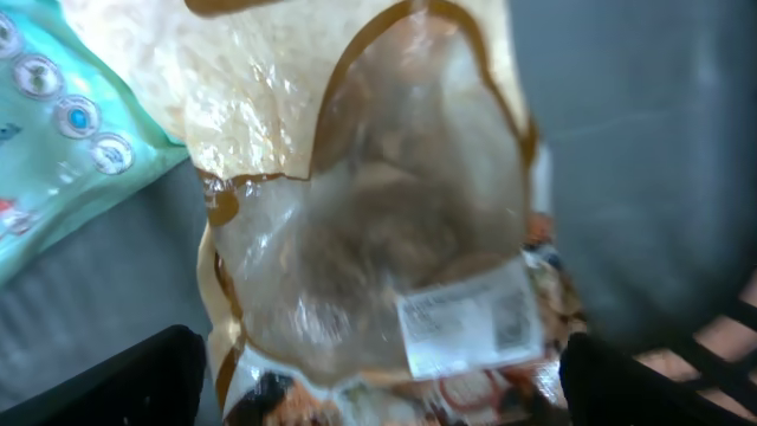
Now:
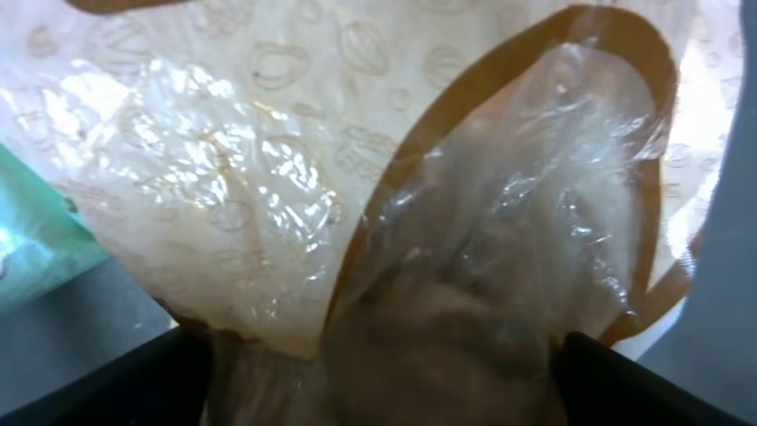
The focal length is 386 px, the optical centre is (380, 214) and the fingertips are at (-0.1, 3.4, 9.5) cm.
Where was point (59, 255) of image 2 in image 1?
[159, 153]
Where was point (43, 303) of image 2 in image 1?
[143, 197]
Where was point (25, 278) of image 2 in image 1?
[141, 168]
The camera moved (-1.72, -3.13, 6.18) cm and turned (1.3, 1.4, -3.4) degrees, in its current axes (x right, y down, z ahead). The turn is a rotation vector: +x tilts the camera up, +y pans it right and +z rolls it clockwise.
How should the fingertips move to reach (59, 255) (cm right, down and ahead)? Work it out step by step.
In image 1: (159, 153)
Lens distortion: small
Without the rotation = (159, 153) rotated by (-1.3, -1.4, 3.4) degrees = (151, 148)
Parallax in y = 148 - 255 = -107 px
Pixels from centre = 148 - 214 = -66 px
Depth = (focal length · move down - pixels from centre · move ahead) / parallax = (386 · (-3.13) - (-66) · 6.18) / (-107) = (-1208.18 - (-407.88)) / (-107) = -800.3 / (-107) = 7.5 cm
Right of the camera = (x - centre x) · depth / focal length = (59 - 380) · 7.5 / 386 = -6.2 cm
Down from the camera = (y - centre y) · depth / focal length = (255 - 214) · 7.5 / 386 = 0.8 cm
From the fingertips = (right, down, depth) - fingertips = (-6.2, 0.8, 7.5) - (-0.1, 3.4, 9.5) = (-6.1, -2.6, -2.0) cm
Would closing now pinch that exact spot? no
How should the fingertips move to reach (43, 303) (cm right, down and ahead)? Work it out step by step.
In image 1: (143, 197)
Lens distortion: small
Without the rotation = (143, 197) rotated by (-1.3, -1.4, 3.4) degrees = (131, 191)
Parallax in y = 191 - 303 = -112 px
Pixels from centre = 191 - 214 = -23 px
Depth = (focal length · move down - pixels from centre · move ahead) / parallax = (386 · (-3.13) - (-23) · 6.18) / (-112) = (-1208.18 - (-142.14)) / (-112) = -1066.04 / (-112) = 9.5 cm
Right of the camera ≈ -8.5 cm
Down from the camera ≈ 2.2 cm
From the fingertips = (right, down, depth) - fingertips = (-8.5, 2.2, 9.5) - (-0.1, 3.4, 9.5) = (-8.4, -1.2, 0.0) cm
Would closing now pinch that exact spot? no
